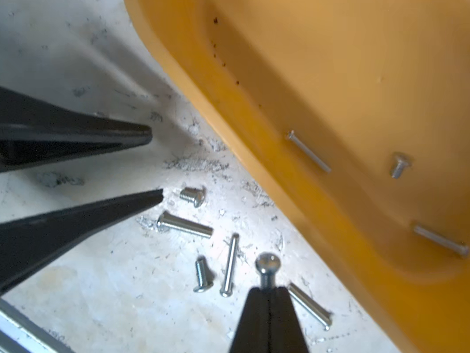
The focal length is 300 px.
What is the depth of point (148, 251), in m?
0.183
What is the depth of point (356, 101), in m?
0.175
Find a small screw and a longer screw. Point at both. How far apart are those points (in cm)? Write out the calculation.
Small screw: pixel (190, 194), depth ≈ 17.6 cm
Longer screw: pixel (167, 220), depth ≈ 17.7 cm
Offset in the image plane ≈ 2.1 cm
Depth offset = 17.7 − 17.6 = 0.1 cm
Total distance = √(offset in the image plane² + depth offset²) = √(2.1² + 0.1²) = 2.1 cm
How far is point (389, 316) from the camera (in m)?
0.121
